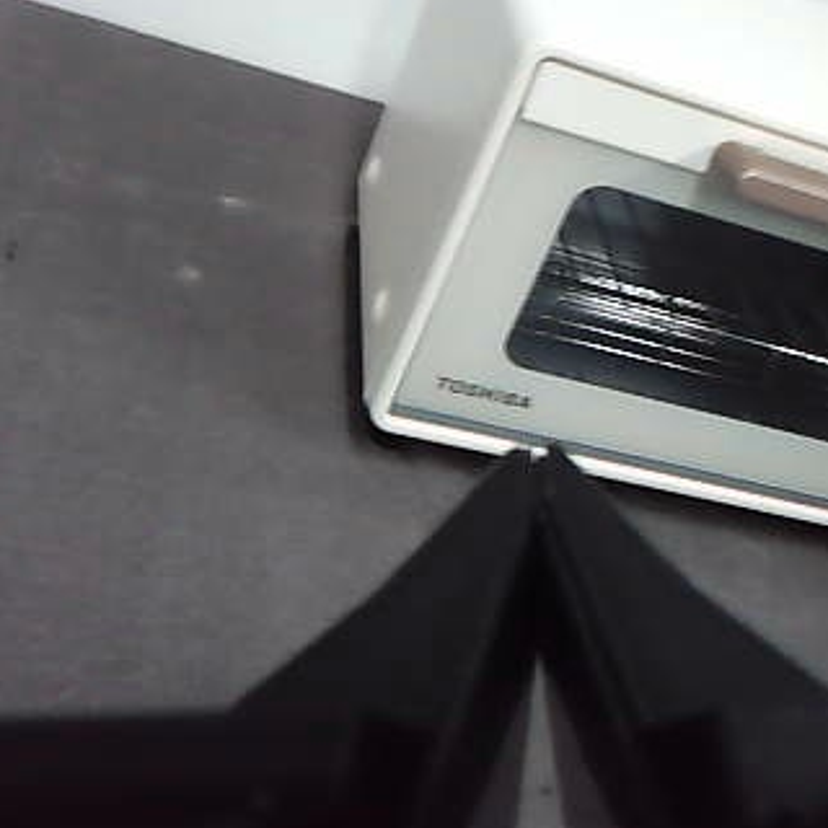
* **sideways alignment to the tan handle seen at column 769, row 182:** Right: 8 cm.
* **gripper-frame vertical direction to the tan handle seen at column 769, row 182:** Down.
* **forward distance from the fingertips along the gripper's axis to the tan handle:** 28 cm.
